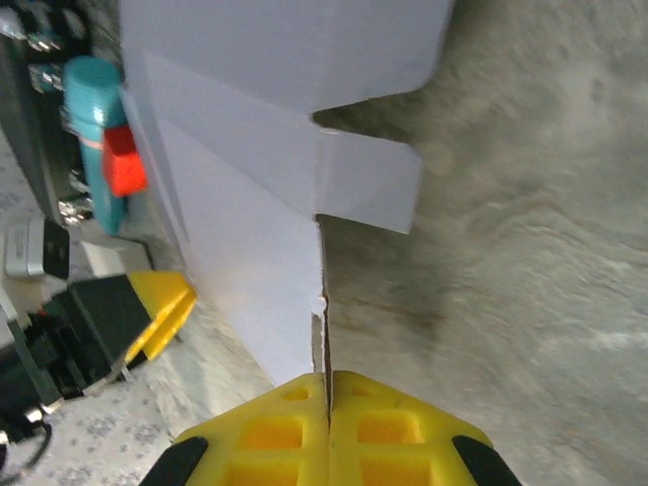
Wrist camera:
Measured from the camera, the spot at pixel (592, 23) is 3.7 in away.
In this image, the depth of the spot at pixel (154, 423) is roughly 30.9 in.
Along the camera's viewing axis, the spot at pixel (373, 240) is 6.9 in out.
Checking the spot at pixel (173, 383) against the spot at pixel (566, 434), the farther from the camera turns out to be the spot at pixel (173, 383).
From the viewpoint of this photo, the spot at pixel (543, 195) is 4.5 in away.
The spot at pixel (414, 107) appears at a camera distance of 5.4 in.
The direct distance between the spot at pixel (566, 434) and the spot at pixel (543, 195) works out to 3.3 in.
